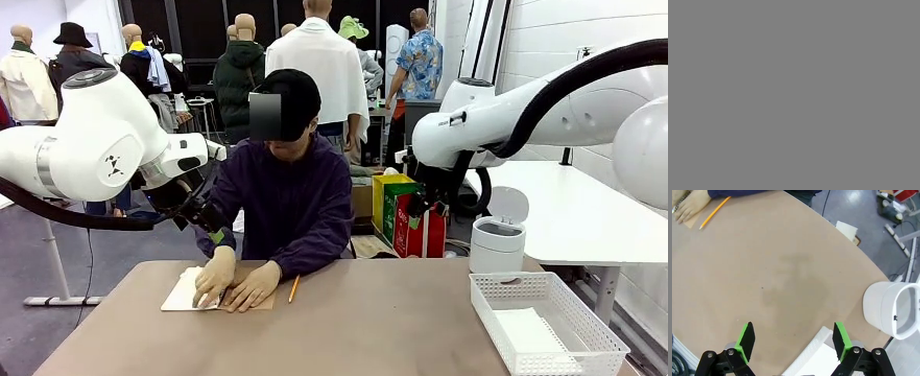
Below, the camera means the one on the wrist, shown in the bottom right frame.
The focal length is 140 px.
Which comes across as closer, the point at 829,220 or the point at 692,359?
the point at 692,359

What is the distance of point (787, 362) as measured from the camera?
37.4 centimetres

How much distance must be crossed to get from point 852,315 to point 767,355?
272 millimetres

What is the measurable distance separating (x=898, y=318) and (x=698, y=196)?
724mm

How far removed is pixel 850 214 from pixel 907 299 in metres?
1.20

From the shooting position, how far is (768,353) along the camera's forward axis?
367mm

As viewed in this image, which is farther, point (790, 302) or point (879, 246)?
point (879, 246)

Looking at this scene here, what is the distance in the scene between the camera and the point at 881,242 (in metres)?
1.27

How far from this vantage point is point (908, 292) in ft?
0.98

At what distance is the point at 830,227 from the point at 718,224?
12.60 inches

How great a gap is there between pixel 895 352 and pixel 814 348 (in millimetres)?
1415

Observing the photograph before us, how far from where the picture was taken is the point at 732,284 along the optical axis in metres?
0.35

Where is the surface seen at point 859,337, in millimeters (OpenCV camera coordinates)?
(196, 159, 388)

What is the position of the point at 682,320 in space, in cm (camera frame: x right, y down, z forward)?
(-37.1, 11.3, 33.8)

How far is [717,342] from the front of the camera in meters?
0.35

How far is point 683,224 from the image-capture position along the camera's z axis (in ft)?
1.05

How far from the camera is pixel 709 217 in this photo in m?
0.32

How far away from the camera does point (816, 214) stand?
13.96 inches

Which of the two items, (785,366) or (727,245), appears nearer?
(727,245)

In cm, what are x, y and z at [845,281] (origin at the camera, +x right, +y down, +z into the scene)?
(13.5, -1.2, 37.2)

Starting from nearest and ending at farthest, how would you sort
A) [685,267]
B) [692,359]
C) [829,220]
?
[685,267] < [692,359] < [829,220]

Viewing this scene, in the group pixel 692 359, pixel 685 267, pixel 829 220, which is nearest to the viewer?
pixel 685 267

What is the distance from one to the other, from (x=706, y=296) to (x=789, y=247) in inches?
10.53
